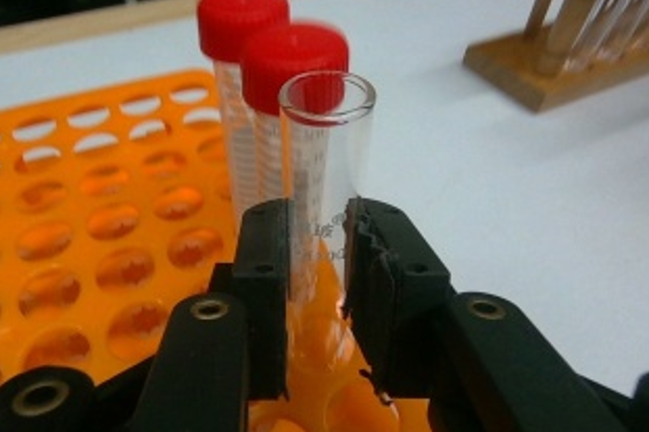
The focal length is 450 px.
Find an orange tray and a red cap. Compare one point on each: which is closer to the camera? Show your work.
Orange tray: at (76, 234), depth ~ 15.1 cm
Red cap: at (289, 51), depth ~ 7.6 cm
Depths: 7.6 < 15.1
Answer: red cap
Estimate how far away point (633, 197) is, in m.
0.229
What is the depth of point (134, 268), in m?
0.146
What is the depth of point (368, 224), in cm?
8.3
